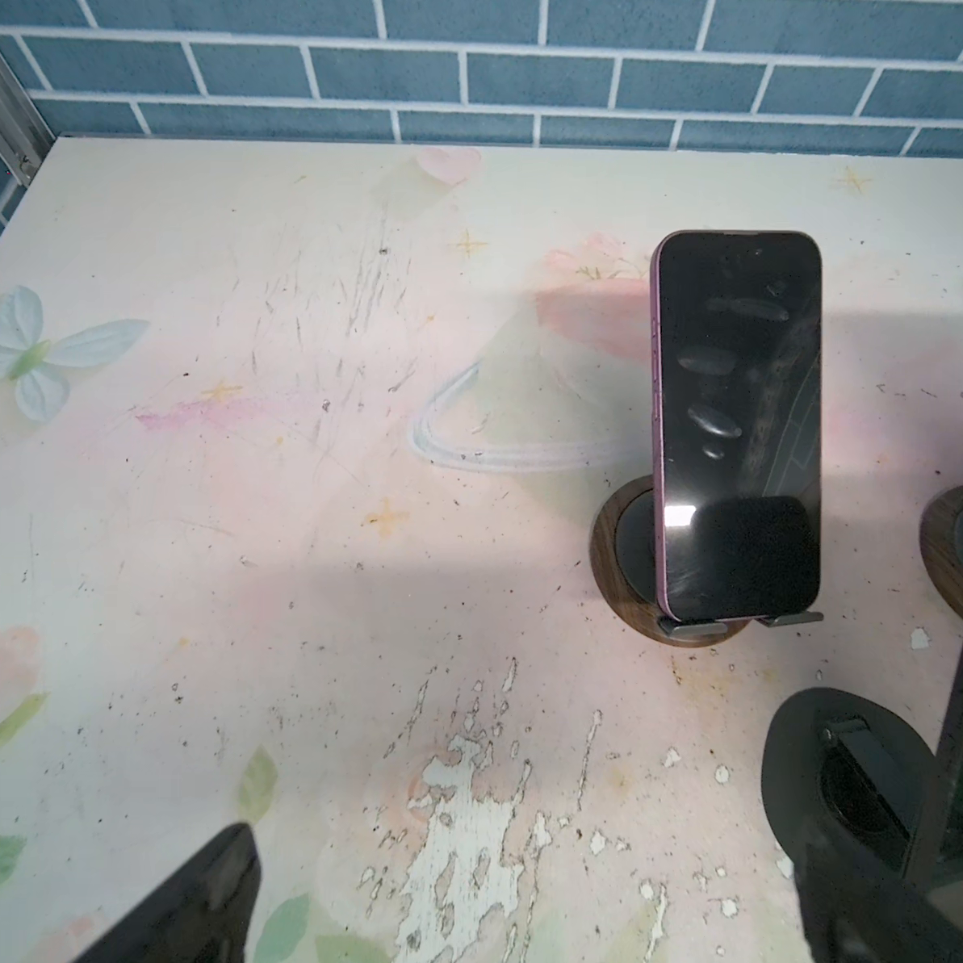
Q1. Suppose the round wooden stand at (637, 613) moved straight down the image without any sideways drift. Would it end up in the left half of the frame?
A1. No

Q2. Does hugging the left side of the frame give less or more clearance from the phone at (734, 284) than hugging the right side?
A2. More

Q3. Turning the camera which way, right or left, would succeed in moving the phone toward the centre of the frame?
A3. Right

